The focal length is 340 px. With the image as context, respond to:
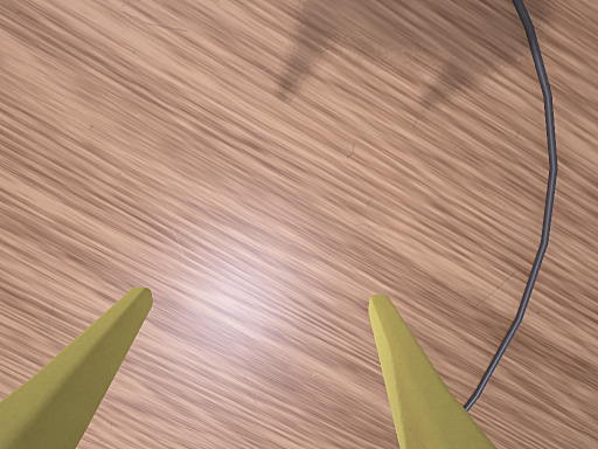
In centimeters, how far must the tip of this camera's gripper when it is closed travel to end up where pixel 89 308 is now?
18.4

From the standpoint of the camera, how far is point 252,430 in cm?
25.1

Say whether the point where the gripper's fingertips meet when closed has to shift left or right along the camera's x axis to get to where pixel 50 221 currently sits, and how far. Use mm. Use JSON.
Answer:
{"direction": "left", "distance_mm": 145}

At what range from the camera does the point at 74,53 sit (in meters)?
0.190

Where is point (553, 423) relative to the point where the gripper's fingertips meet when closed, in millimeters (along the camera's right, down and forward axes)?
(186, 113, 130)

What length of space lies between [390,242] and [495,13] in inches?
5.13

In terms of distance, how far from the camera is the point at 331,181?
0.658 feet

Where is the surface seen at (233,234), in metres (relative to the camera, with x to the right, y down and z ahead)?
(-0.041, 0.006, 0.212)

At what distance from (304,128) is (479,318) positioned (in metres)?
0.161

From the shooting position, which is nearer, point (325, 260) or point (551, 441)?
point (325, 260)

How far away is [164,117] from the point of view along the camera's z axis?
196mm

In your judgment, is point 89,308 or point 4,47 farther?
point 89,308

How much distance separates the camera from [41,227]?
0.218m

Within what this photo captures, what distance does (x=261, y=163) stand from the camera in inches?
7.87

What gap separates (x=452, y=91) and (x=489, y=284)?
0.117 m

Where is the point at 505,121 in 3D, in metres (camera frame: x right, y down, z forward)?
(0.112, -0.056, 0.187)

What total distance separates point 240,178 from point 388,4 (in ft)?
0.395

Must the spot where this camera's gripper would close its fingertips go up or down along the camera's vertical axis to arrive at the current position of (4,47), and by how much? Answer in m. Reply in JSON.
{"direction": "up", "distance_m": 0.122}

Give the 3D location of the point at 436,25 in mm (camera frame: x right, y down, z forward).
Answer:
(71, -102, 176)

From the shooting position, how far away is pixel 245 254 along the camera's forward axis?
0.706 ft

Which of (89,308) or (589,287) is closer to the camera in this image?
(589,287)

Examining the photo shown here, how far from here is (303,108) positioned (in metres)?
0.191

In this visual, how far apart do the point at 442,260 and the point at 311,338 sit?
0.098 m

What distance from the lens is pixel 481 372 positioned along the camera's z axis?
0.228 m

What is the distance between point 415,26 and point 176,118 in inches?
5.42
